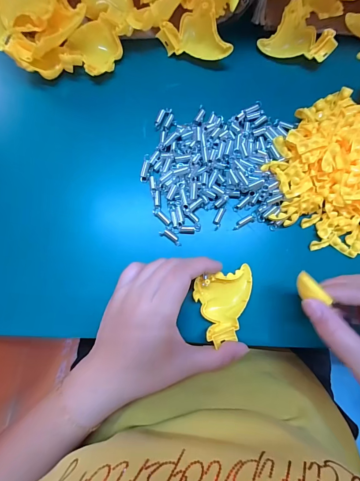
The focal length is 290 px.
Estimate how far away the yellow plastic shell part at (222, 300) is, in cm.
27.3
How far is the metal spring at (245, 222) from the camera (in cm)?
30.2
